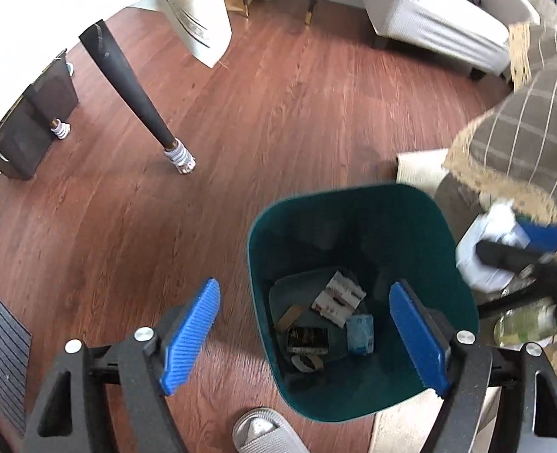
Please estimate how far the black table leg at pixel (131,88) lies from pixel (346,209). No need to be exact. Use a full sentence.
=> The estimated distance from pixel (346,209) to the black table leg at pixel (131,88) is 15 inches.
Please estimate how far the white packet at pixel (340,299) lies from the cardboard roll at pixel (305,362). No need to be exact. Use a full sentence.
=> The estimated distance from the cardboard roll at pixel (305,362) to the white packet at pixel (340,299) is 5 inches.
Please estimate how far pixel (471,67) lies from pixel (407,64). No need to be exact. Tell me briefly.
=> The estimated distance from pixel (407,64) to pixel (471,67) is 18 inches.
Please estimate how far pixel (302,104) lies from pixel (362,256). No need to be exact. Tell me briefly.
=> The estimated distance from pixel (362,256) to pixel (302,104) is 19 inches.
Please estimate how far pixel (218,380) lies from pixel (364,130). No need to be exact. Tell me briefly.
=> The estimated distance from pixel (364,130) to pixel (218,380) is 27 inches.
How far is the white packet at pixel (340,299) from where the picture was taken? No need to be exact. Use a full sentence.
=> In camera coordinates, the white packet at pixel (340,299) has a depth of 19 inches.
